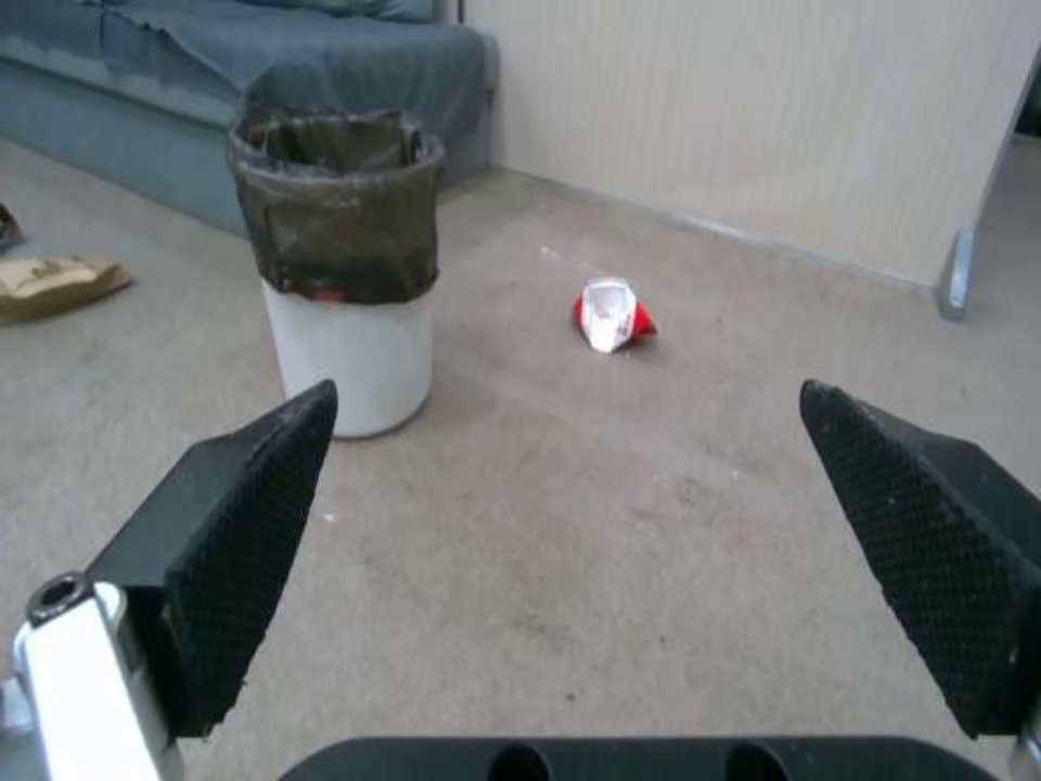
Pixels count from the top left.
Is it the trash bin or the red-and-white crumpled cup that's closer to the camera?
The trash bin.
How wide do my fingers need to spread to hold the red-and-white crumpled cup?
About 4.1 inches.
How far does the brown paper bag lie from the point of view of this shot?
About 32.1 inches.
